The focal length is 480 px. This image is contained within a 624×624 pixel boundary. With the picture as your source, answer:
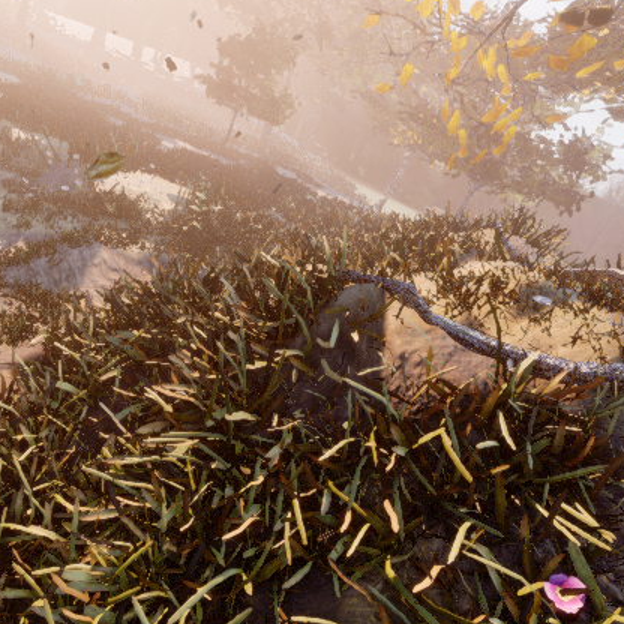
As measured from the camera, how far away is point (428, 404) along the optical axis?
5.51 m

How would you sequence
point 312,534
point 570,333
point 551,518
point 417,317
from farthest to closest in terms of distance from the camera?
point 570,333
point 417,317
point 312,534
point 551,518

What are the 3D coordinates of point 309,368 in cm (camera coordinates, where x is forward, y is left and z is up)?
(534, 5, -62)

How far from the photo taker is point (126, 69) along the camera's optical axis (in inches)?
2737

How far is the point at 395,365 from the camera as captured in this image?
19.1ft

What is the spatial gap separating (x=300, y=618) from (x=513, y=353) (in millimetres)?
3997

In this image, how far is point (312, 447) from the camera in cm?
500

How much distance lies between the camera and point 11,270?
10615 mm

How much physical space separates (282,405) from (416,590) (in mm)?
2368

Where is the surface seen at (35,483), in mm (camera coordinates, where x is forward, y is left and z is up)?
(5668, 3486, -2161)

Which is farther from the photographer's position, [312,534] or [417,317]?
[417,317]

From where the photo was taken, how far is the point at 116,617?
421 centimetres

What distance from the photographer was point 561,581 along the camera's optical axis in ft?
13.7

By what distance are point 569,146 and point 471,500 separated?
3812 cm

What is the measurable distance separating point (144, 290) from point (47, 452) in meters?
2.80

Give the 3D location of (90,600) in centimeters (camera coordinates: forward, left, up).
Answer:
(424, 206, -268)

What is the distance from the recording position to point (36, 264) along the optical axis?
11.2 m

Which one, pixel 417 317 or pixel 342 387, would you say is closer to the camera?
pixel 342 387

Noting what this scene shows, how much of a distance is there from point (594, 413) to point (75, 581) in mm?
5743

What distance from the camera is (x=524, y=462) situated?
4929 mm

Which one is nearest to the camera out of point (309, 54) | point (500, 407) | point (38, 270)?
point (500, 407)

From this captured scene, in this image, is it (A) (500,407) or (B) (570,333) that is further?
(B) (570,333)

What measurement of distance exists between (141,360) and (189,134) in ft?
118
